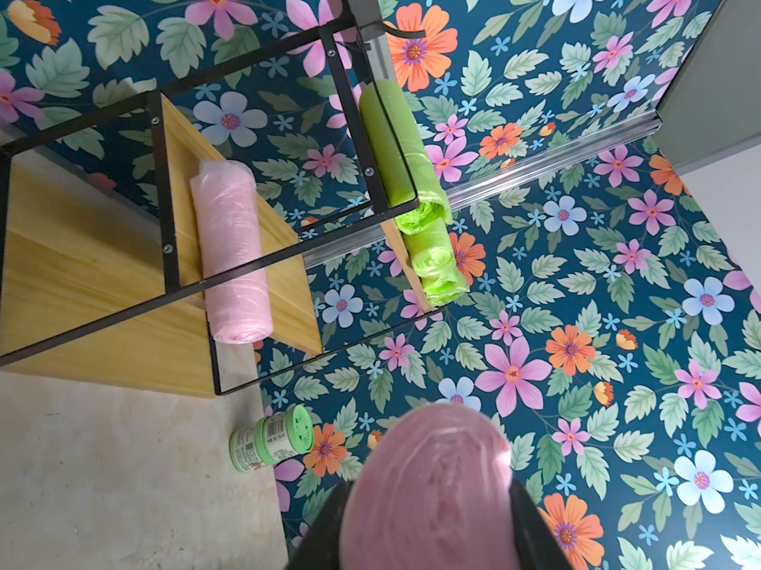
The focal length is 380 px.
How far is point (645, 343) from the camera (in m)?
0.73
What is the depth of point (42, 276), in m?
0.37
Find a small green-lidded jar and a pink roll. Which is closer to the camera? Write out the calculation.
Small green-lidded jar: at (277, 439), depth: about 56.5 cm
Pink roll: at (429, 565), depth: about 6.9 cm
Compare the depths: 6.9 < 56.5
Closer to the camera: pink roll
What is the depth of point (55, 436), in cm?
34.4
